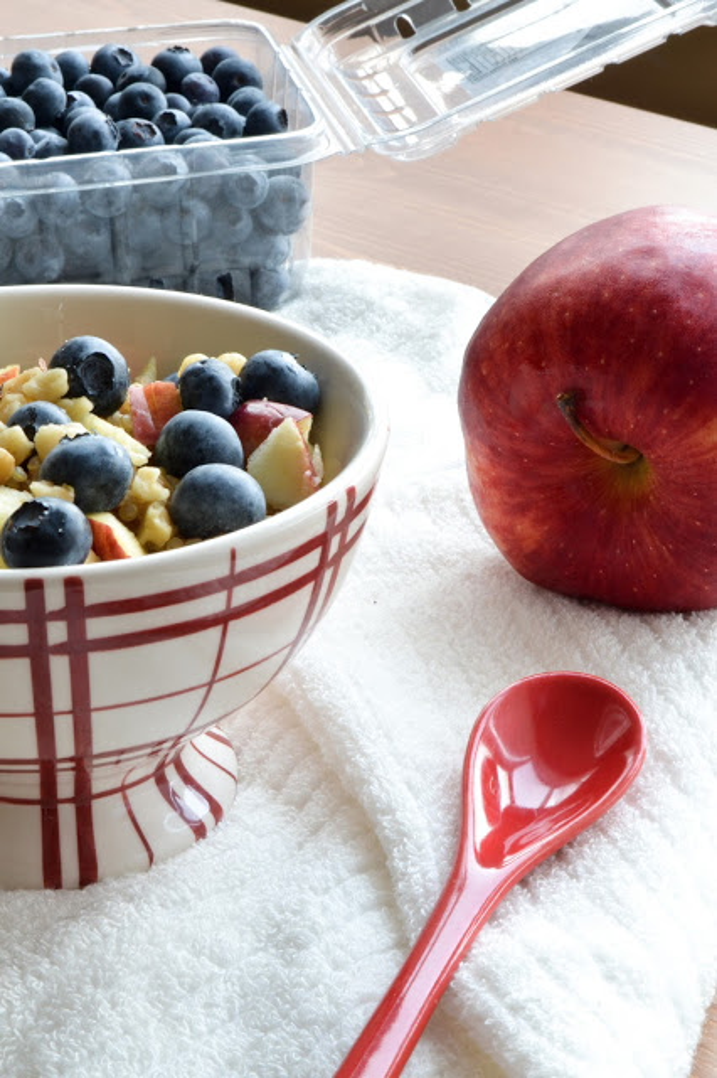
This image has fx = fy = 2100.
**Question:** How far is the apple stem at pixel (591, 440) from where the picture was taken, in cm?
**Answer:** 45.4

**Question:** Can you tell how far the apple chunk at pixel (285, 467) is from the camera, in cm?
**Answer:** 37.9

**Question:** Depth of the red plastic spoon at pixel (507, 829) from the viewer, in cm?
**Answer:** 39.5

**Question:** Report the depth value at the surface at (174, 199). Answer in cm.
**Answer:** 56.8

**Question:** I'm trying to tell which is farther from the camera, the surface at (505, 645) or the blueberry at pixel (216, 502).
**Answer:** surface at (505, 645)

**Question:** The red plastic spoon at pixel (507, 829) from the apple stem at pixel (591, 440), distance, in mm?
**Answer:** 99

